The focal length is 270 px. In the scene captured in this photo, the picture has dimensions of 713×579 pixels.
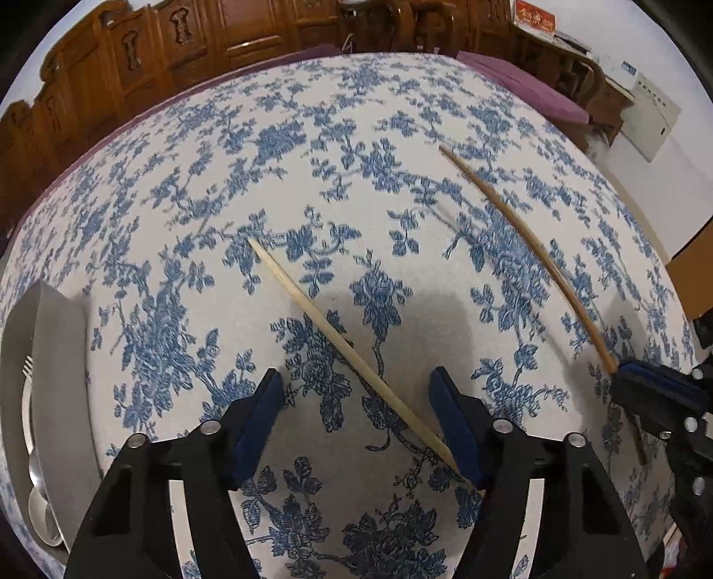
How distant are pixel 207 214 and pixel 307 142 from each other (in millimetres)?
104

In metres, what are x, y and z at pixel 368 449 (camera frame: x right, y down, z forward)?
(0.005, 0.066, 0.112)

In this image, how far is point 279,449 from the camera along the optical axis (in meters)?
0.112

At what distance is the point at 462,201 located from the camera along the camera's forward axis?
0.563ft

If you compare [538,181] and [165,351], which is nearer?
[165,351]

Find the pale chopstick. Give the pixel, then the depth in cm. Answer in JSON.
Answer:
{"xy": [339, 342], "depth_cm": 13.0}

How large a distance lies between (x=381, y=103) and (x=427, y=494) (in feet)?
1.081

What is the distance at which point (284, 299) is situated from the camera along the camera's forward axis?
143mm

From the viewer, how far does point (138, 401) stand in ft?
0.387

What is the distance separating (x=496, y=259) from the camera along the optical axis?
152mm

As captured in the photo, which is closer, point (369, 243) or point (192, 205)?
point (369, 243)

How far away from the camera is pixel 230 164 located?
0.649ft

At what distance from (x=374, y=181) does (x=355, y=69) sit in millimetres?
285

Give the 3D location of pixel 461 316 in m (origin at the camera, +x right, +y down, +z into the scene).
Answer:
(0.055, 0.007, 0.137)

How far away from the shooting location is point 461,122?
22.2 cm

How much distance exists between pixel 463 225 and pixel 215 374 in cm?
17.1

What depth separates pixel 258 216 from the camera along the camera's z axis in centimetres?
16.9

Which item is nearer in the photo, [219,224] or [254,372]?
[254,372]
